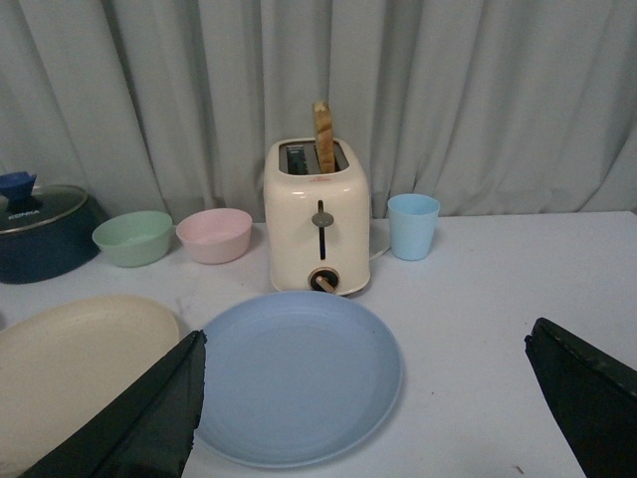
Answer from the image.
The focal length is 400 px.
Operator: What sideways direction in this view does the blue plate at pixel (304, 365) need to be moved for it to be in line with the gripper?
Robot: right
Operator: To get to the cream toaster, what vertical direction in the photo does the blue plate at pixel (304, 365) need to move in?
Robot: up
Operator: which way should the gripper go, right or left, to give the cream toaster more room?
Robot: right
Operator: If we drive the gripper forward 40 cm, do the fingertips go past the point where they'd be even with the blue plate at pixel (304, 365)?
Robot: yep
